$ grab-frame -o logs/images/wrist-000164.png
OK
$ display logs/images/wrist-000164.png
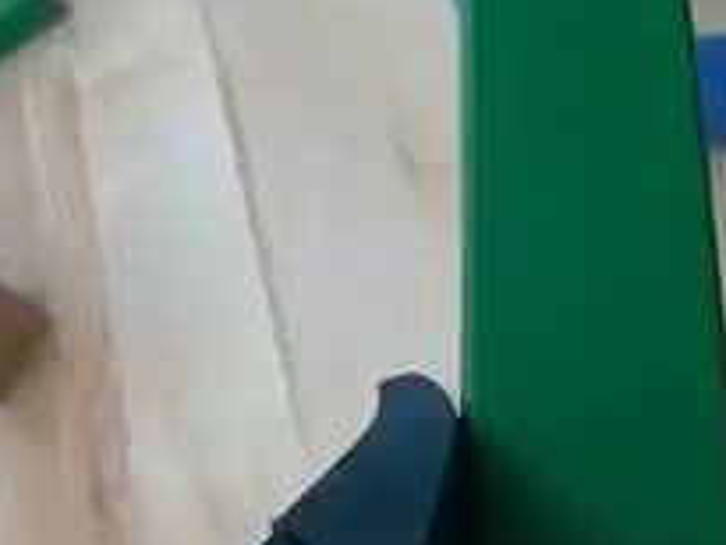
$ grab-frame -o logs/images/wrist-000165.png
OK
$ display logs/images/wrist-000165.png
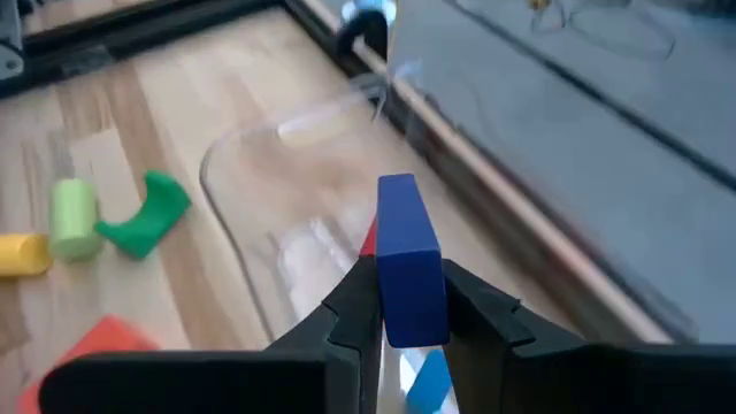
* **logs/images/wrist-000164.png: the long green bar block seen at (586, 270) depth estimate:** 10.4cm
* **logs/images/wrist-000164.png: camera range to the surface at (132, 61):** 35.0cm
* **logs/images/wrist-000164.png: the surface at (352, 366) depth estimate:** 28.3cm
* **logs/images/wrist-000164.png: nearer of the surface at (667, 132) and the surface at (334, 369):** the surface at (667, 132)
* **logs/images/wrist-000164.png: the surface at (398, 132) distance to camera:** 30.7cm
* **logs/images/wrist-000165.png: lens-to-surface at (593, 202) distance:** 119.3cm
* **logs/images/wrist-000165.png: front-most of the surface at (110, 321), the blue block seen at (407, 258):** the blue block seen at (407, 258)
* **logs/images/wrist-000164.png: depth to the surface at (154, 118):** 33.7cm
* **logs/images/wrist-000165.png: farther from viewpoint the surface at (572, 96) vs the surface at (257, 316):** the surface at (572, 96)
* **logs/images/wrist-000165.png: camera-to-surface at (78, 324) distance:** 26.0cm
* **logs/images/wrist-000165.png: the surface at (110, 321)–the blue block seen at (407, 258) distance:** 23.2cm
